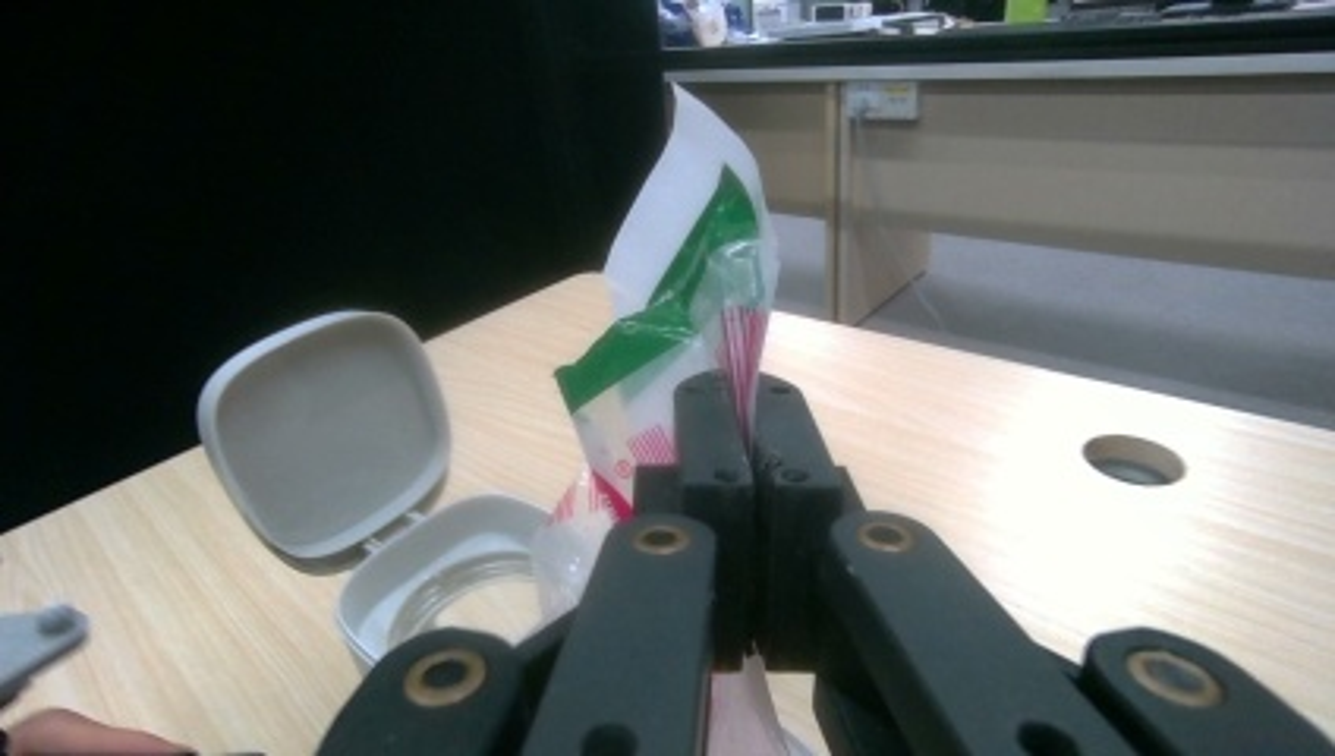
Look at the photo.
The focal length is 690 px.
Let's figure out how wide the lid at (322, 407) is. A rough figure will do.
Something like 74 mm.
